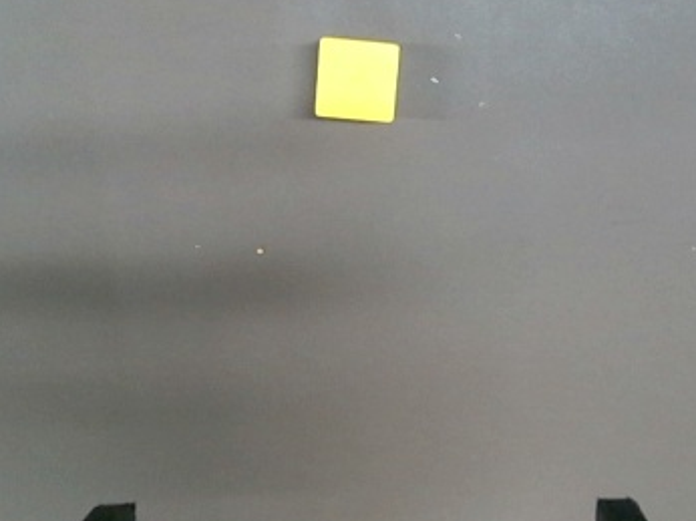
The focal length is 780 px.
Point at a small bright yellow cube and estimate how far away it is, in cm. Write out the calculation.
Location: (355, 69)
Endpoints: (354, 120), (360, 42)
Size in pixels = √((360 - 354)² + (120 - 42)²) = 78 px
Physical size ≈ 4.8 cm
Distance = focal length × physical size / size in pixels = 780 × 4.8 / 78 = 48.0 cm
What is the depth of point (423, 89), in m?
0.53
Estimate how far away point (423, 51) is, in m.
0.53
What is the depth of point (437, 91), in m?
0.53
